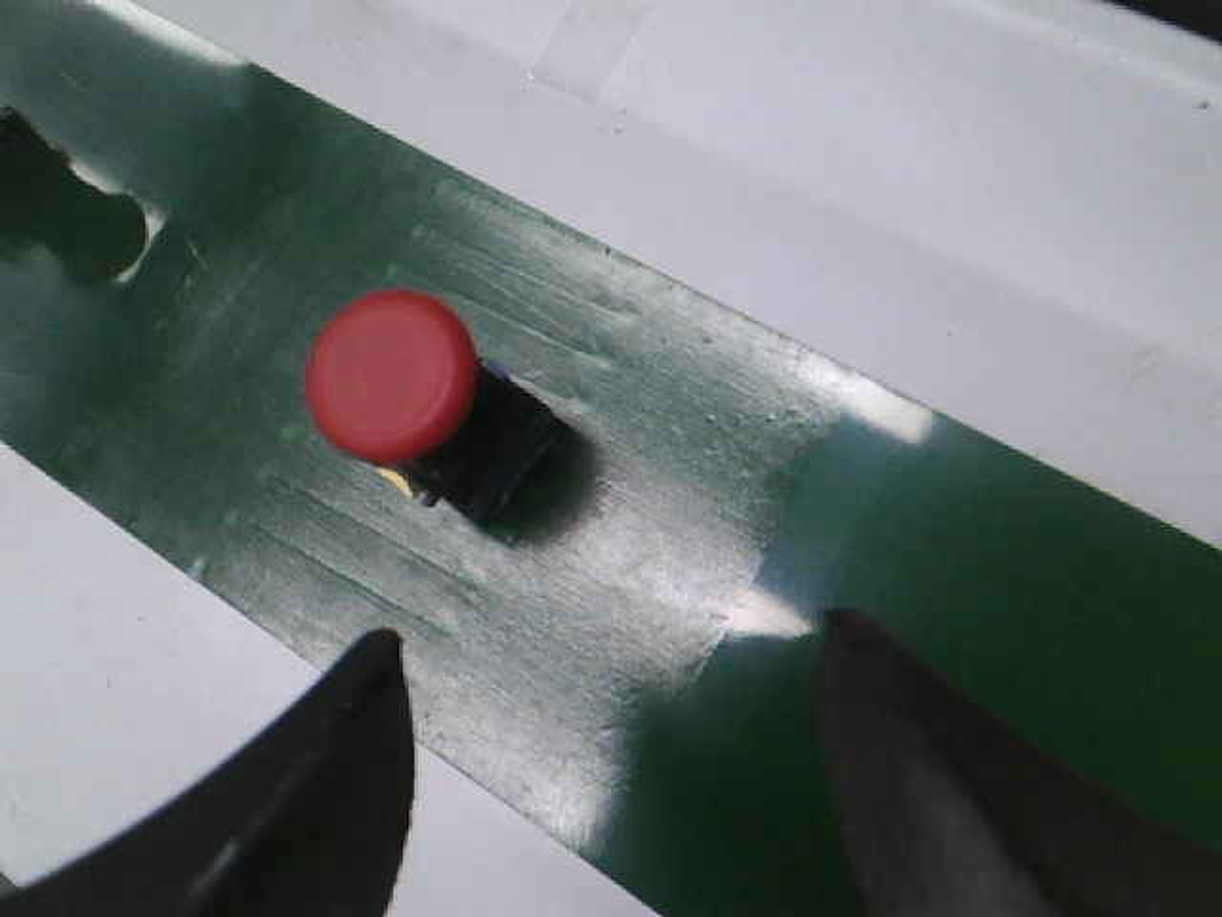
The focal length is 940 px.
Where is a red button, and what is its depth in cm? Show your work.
Pixel: (392, 371)
Edges: (365, 459), (420, 295)
Span in pixels = √((420 − 365)² + (459 − 295)²) = 173 px
Real span ≈ 3.7 cm
Depth = focal length × real span / span in pixels = 940 × 3.7 / 173 = 20.1 cm
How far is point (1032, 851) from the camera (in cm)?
6.6
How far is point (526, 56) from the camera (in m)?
0.383
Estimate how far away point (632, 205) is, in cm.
35.7
